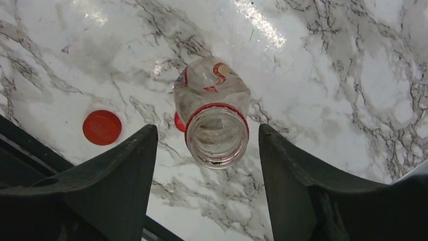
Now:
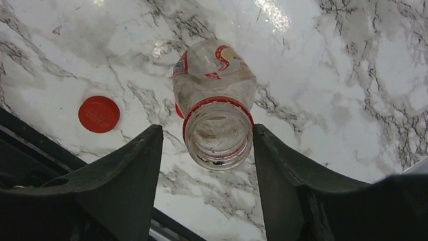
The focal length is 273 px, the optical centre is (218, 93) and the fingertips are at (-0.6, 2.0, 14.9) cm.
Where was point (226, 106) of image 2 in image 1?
[224, 111]
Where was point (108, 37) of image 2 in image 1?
[113, 55]
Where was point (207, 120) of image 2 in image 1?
[205, 128]
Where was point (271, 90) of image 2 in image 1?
[264, 104]
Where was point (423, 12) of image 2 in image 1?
[401, 32]
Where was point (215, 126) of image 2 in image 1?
[213, 136]
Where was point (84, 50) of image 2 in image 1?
[90, 68]
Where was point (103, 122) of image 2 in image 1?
[106, 134]
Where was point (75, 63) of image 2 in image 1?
[81, 79]
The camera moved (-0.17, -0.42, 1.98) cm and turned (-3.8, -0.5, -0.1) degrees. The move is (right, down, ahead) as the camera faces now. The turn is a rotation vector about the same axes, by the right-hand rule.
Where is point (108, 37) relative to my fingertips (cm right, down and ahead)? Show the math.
In image 1: (113, 55)
Lens distortion: small
Without the rotation = (113, 55) rotated by (3.8, 0.5, 0.1) degrees = (115, 36)
Shift in x = 115 - 108 = 7 px, too small to triangulate
Depth ≈ 25.9 cm
Right of the camera = (x - centre x) · depth / focal length = (108 - 218) · 25.9 / 273 = -10.4 cm
Down from the camera = (y - centre y) · depth / focal length = (37 - 93) · 25.9 / 273 = -5.3 cm
From the fingertips = (right, down, depth) - fingertips = (-10.4, -5.3, 25.9) - (-0.6, 2.0, 14.9) = (-9.8, -7.3, 11.0) cm
Between the fingers? no
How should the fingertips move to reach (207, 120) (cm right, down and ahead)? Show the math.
In image 1: (205, 128)
Lens distortion: small
Without the rotation = (205, 128) rotated by (3.8, 0.5, 0.1) degrees = (207, 110)
Shift in y = 110 - 120 = -10 px
Pixels from centre = 110 - 93 = 17 px
Depth = (focal length · move down - pixels from centre · move ahead) / shift = (273 · (-0.42) - 17 · 1.98) / (-10) = (-114.66 - 33.66) / (-10) = -148.32 / (-10) = 14.8 cm
Right of the camera = (x - centre x) · depth / focal length = (207 - 218) · 14.8 / 273 = -0.6 cm
Down from the camera = (y - centre y) · depth / focal length = (120 - 93) · 14.8 / 273 = 1.5 cm
From the fingertips = (right, down, depth) - fingertips = (-0.6, 1.5, 14.8) - (-0.6, 2.0, 14.9) = (0.0, -0.5, -0.1) cm
Between the fingers? yes
